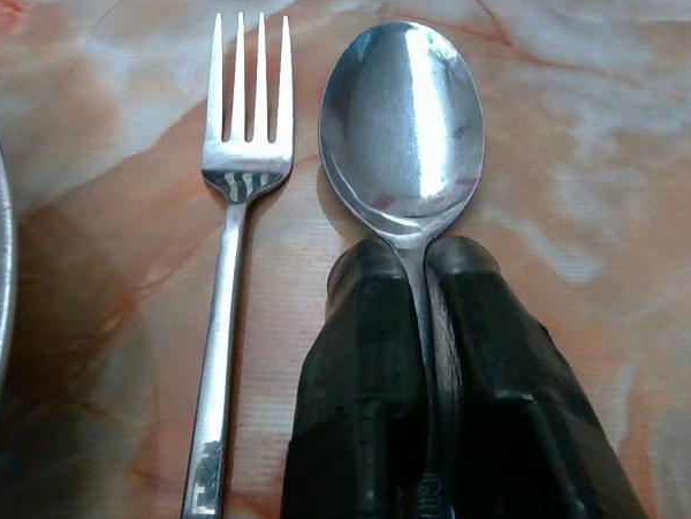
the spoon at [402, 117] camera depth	12.1 centimetres.
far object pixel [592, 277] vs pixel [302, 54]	Pixel [302, 54].
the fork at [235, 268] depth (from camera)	10.3 centimetres.
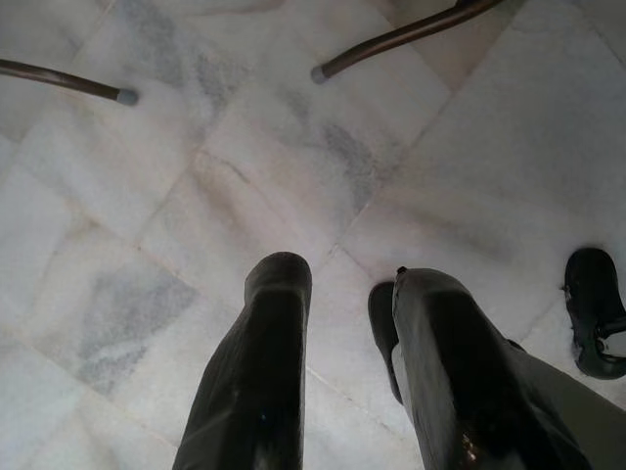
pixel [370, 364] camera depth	65.5 centimetres.
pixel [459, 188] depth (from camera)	64.1 centimetres.
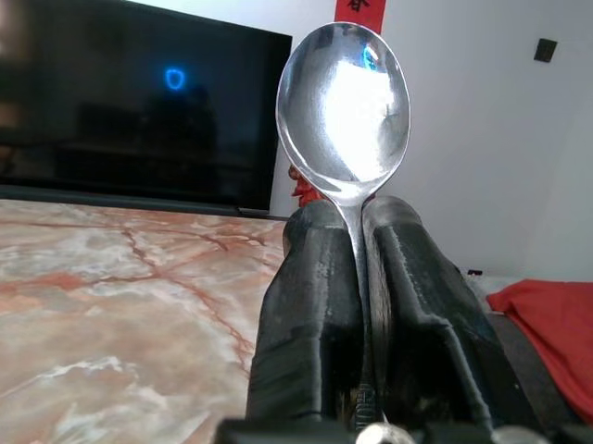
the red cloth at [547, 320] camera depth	83.8 centimetres.
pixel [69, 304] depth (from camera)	43.2 centimetres.
